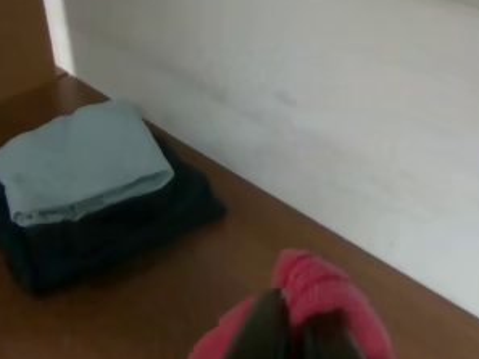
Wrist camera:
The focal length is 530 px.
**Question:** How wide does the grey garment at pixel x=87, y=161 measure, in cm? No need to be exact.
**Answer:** 19 cm.

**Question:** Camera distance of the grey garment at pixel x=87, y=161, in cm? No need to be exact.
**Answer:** 69 cm.

